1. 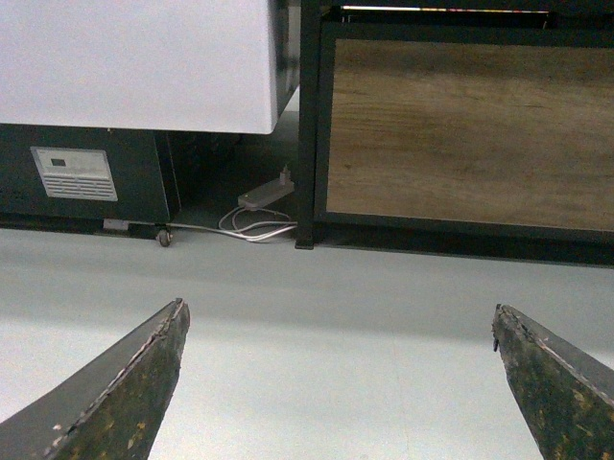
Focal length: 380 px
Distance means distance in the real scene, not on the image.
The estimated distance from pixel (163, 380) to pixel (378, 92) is 0.809 meters.
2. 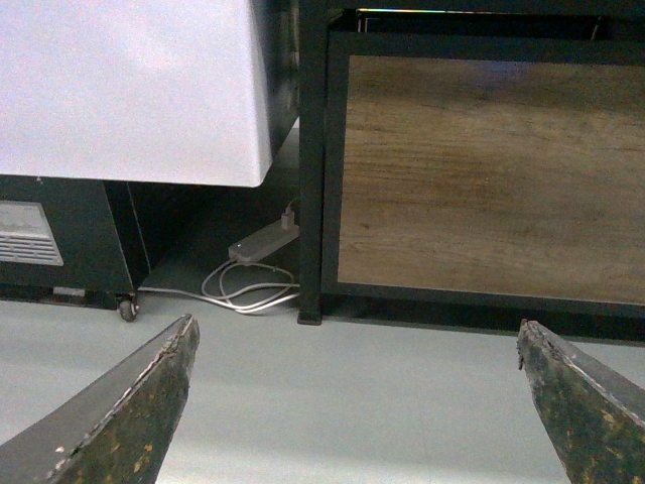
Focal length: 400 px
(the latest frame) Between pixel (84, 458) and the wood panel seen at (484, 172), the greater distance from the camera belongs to the wood panel seen at (484, 172).
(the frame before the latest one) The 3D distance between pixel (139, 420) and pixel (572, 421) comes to 0.085 meters.
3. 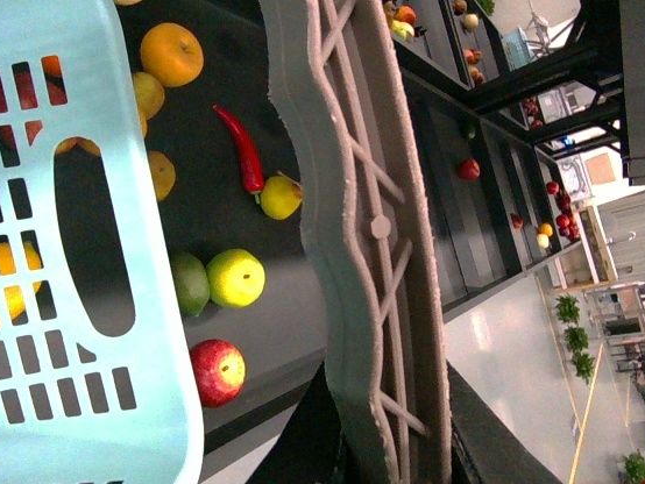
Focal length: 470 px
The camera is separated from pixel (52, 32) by 0.235 meters.
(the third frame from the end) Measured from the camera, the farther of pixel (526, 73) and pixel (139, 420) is pixel (526, 73).
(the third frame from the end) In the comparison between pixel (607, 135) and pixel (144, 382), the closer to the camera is pixel (144, 382).
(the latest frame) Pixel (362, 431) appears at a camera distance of 0.064 meters.
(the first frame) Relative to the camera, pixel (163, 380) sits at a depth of 0.086 meters.
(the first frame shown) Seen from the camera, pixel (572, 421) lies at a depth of 0.073 meters.
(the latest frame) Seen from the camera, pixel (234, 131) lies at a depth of 0.715 meters.
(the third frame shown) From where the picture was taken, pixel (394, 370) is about 0.066 meters away.
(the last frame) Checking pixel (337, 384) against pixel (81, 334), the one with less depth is pixel (337, 384).
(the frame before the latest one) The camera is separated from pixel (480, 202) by 0.671 meters.
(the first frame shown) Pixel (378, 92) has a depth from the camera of 0.801 meters.
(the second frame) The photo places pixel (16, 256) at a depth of 0.839 meters.
